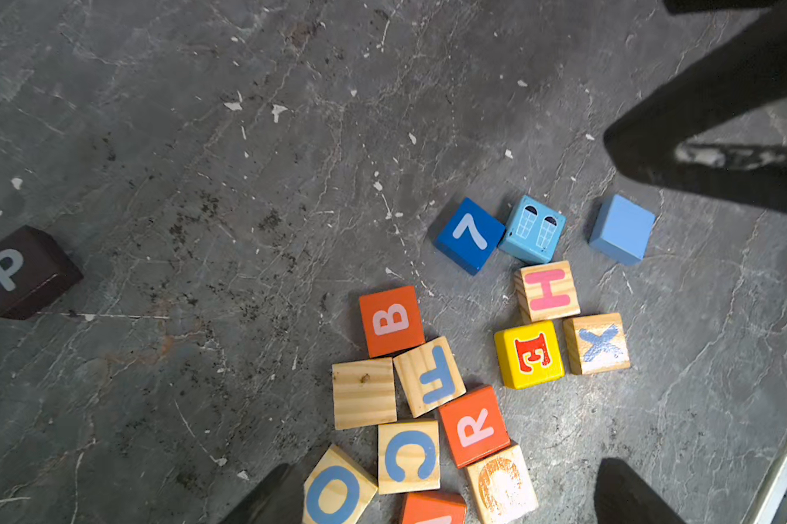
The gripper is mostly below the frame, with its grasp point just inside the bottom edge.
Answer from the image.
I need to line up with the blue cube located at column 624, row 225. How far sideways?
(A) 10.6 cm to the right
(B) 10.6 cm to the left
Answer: (A) 10.6 cm to the right
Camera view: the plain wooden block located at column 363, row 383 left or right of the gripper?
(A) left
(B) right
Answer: (A) left
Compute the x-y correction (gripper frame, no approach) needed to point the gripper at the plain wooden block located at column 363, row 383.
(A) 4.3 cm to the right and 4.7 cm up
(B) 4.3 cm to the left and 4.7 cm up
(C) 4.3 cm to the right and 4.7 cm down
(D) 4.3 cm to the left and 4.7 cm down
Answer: (D) 4.3 cm to the left and 4.7 cm down
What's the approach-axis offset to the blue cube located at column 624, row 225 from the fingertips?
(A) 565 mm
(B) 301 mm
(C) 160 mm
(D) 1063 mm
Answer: (C) 160 mm
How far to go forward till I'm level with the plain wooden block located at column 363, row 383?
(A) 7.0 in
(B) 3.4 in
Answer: (B) 3.4 in
